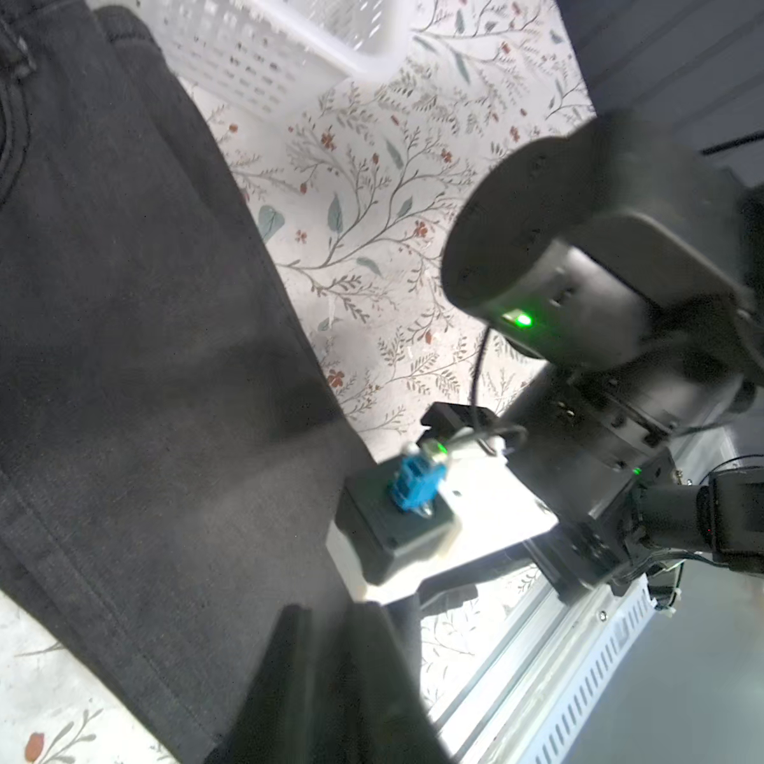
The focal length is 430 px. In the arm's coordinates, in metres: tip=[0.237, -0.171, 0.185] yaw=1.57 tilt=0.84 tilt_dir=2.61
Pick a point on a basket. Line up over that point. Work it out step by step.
Basket: at (264, 54)
Spot straight below the gripper: (178, 542)
Error right in the image ≈ 0.015 m
Error up in the image ≈ 0.249 m
Image right, in the arm's axes = (cos(yaw), sin(yaw)) = (cos(1.57), sin(1.57)) = (0.001, 1.000)
Image up, in the arm's axes = (-sin(yaw), cos(yaw)) = (-1.000, 0.001)
Move = error right * image right + error up * image up = 0.015 * (0.001, 1.000) + 0.249 * (-1.000, 0.001) = (-0.249, 0.015) m
New position = tip + move = (0.237, -0.171) + (-0.249, 0.015) = (-0.012, -0.156) m
Length of the move = sqrt((-0.249)^2 + 0.015^2) = 0.249 m
Lined up before the move (within 0.02 m)? 0.249 >= 0.02, so no
